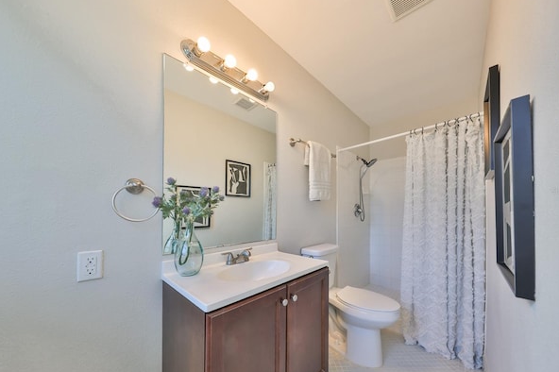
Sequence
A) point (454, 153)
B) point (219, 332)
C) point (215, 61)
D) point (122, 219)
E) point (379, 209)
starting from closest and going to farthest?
point (219, 332), point (122, 219), point (215, 61), point (454, 153), point (379, 209)

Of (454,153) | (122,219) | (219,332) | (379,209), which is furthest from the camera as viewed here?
(379,209)

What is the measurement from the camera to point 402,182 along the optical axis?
2834 millimetres

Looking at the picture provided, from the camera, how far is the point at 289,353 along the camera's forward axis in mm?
1071

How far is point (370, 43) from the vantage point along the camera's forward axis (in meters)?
1.72

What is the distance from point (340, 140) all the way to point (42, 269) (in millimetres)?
2432

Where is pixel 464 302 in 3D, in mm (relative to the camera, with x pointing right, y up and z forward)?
(1374, -868, 1573)

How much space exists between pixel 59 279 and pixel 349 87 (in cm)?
253

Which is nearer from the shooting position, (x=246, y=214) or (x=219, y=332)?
(x=219, y=332)

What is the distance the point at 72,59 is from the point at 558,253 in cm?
158

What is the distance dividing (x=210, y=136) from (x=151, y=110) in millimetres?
335

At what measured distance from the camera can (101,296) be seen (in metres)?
0.91

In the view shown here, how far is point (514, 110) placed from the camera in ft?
1.93

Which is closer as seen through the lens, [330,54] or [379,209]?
[330,54]

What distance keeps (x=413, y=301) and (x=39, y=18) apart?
9.10 ft

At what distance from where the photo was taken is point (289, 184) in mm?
1799

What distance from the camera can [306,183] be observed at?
6.47ft

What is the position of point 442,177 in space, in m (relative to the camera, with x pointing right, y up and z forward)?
(1.32, 0.07, 1.74)

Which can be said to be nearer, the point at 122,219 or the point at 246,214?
the point at 122,219

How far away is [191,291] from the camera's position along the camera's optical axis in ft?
2.93

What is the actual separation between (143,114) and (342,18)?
4.72 feet

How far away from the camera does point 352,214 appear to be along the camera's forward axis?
2.65m

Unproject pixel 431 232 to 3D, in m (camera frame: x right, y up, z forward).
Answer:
(1.25, -0.39, 1.76)
